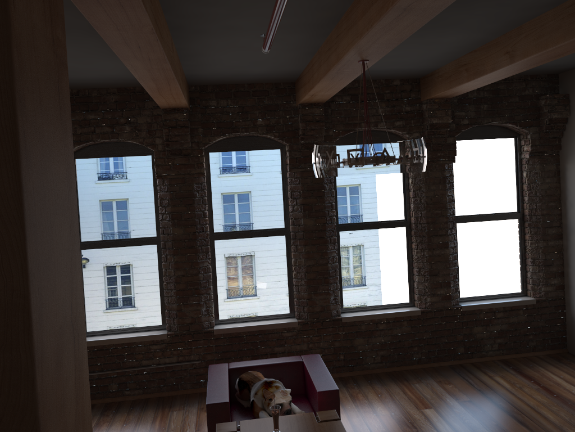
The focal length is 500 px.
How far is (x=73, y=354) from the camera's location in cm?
95

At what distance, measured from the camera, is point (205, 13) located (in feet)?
10.4

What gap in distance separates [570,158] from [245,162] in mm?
3832

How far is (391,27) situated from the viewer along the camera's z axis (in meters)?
2.76

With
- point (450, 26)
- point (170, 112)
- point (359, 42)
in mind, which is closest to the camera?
point (359, 42)

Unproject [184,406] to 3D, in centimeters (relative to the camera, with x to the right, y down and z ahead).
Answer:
(-108, 223, 520)

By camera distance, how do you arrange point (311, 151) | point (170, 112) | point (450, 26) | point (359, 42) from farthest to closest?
1. point (311, 151)
2. point (170, 112)
3. point (450, 26)
4. point (359, 42)

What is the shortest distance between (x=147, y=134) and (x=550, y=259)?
16.3 feet

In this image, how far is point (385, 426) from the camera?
4564 mm

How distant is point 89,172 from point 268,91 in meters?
2.19

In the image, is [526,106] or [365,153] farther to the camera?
[526,106]

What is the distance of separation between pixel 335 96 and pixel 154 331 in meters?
3.34

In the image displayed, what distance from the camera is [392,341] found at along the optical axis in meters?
5.84

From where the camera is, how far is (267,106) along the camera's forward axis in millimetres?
5542

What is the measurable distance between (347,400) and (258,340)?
46.1 inches

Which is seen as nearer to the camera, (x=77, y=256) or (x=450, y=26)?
(x=77, y=256)

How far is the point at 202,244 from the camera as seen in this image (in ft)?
18.2

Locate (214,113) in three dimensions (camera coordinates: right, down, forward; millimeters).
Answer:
(-805, -874, 5466)

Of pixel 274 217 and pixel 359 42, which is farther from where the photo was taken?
pixel 274 217

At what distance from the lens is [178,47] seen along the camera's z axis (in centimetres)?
390

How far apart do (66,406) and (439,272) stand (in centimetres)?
548

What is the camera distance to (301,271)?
18.7 ft

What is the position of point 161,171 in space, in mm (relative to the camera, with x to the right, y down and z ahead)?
(-1374, -231, 5446)
